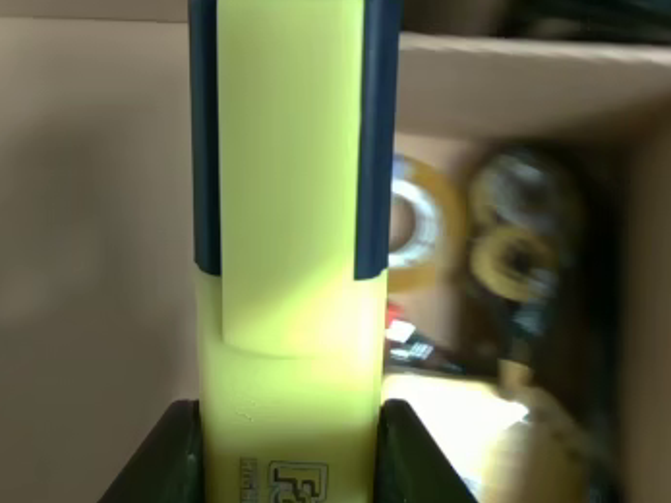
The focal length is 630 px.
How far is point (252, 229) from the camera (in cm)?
7.2
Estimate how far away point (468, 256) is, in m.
0.24
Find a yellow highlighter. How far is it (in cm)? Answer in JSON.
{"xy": [291, 47], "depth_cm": 6.7}
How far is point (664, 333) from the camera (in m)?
0.18
